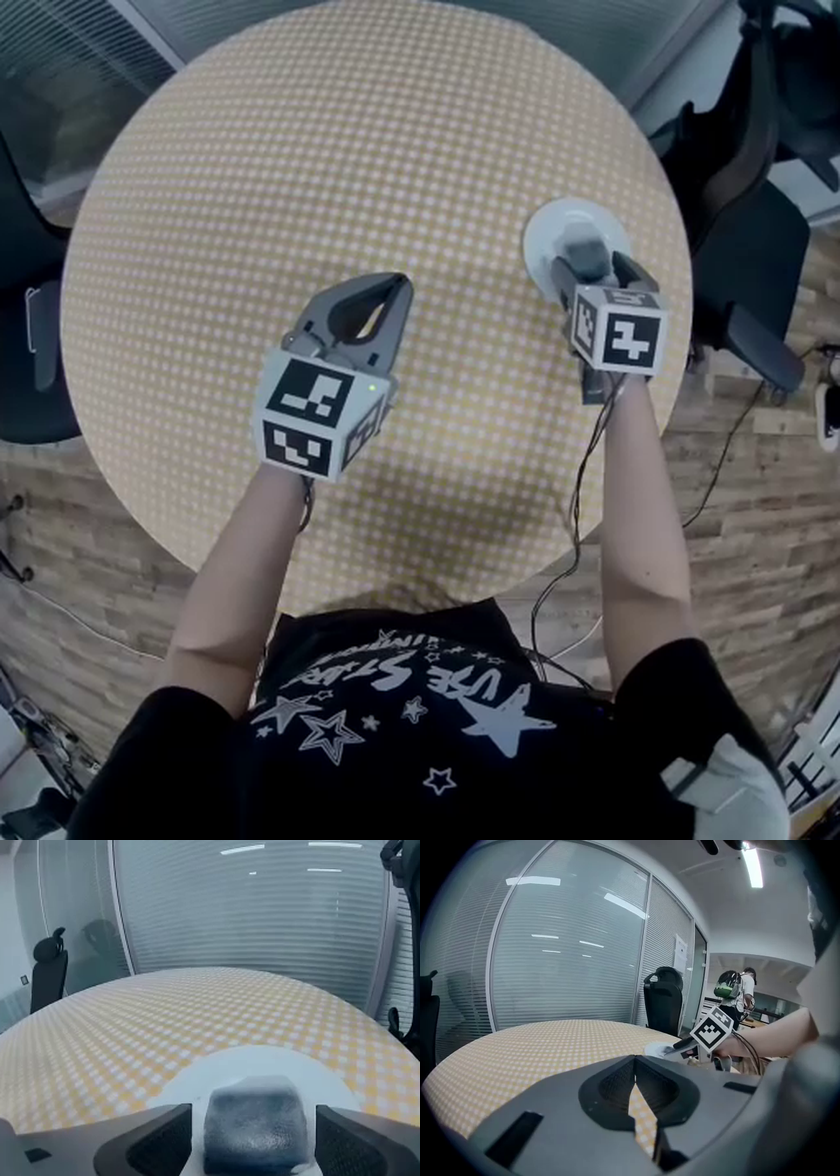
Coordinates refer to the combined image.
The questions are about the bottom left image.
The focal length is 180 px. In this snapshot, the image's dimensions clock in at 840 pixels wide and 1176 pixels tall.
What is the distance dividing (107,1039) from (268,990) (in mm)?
295

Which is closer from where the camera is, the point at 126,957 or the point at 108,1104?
the point at 108,1104

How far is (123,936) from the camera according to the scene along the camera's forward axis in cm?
85.0

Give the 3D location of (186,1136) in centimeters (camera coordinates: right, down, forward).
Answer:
(-1.5, 6.7, 8.1)

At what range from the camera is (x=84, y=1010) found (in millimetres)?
419

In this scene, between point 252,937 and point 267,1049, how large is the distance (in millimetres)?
525

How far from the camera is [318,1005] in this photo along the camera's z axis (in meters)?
0.247

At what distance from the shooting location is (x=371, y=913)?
366mm

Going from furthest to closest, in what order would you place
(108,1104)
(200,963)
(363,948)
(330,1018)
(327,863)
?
1. (200,963)
2. (363,948)
3. (327,863)
4. (330,1018)
5. (108,1104)

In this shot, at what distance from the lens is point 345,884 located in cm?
37.5

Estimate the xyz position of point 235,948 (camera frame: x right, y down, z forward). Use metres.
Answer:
(0.090, -0.223, 0.639)

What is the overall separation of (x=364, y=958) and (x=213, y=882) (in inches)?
22.82

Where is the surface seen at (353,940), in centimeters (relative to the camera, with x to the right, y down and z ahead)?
(44.2, -22.8, 42.9)

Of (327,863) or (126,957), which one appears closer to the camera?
(327,863)

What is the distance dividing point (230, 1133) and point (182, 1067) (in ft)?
0.325

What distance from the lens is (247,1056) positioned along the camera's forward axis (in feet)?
0.531

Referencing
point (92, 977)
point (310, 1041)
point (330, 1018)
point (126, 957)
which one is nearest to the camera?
point (310, 1041)

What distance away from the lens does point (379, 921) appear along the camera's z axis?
0.362m

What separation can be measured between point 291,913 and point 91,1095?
2.101ft

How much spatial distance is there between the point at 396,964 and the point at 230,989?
55.7cm

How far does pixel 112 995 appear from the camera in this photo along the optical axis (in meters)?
0.488

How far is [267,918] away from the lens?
541 millimetres

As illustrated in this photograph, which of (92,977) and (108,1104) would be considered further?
(92,977)
